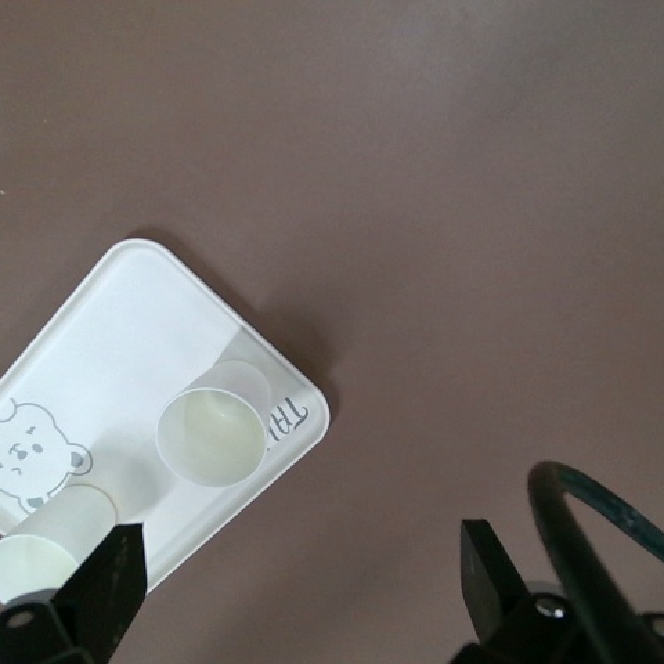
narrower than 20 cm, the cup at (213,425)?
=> yep
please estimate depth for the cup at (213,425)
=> roughly 41.0 cm
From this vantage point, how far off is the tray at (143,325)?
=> roughly 42.5 cm
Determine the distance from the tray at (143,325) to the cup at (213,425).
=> roughly 9.8 cm
